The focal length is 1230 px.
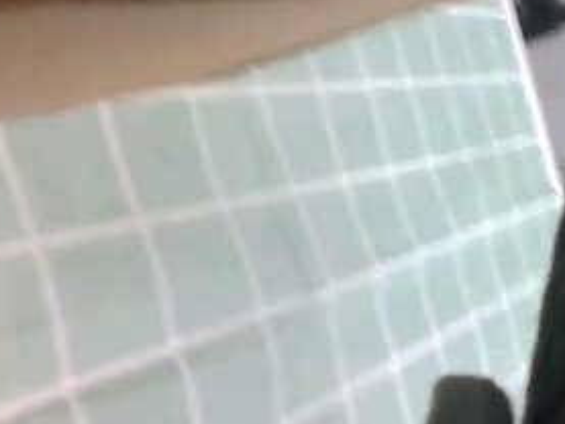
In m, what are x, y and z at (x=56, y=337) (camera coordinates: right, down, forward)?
(-0.057, 0.032, 0.321)

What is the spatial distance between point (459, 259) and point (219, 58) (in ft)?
0.850

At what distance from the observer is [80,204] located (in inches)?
13.39

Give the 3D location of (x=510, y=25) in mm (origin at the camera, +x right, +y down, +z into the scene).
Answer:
(128, -105, 683)

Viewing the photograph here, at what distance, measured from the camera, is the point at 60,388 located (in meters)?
0.318

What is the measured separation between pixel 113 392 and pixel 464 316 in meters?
0.238

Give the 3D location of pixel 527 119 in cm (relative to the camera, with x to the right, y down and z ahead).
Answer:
(13.4, -5.1, 66.9)

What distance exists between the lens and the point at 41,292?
32.1 centimetres

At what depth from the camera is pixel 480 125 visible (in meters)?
0.606

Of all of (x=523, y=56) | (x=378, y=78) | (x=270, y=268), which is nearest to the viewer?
(x=270, y=268)

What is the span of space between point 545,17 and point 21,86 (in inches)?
26.88

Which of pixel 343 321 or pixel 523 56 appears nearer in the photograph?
pixel 343 321

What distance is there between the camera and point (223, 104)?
1.349ft

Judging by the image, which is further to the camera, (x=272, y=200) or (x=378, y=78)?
(x=378, y=78)

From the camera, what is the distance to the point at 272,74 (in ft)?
1.453

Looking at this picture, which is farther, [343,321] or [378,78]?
[378,78]

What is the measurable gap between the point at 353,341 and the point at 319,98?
93 mm

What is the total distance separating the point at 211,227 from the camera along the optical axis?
1.273 feet

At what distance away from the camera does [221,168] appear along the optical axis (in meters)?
0.401

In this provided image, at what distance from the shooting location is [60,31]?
0.174 metres

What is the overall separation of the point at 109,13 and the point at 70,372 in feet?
0.560

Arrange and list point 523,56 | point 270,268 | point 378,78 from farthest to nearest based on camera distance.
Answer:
point 523,56 > point 378,78 > point 270,268
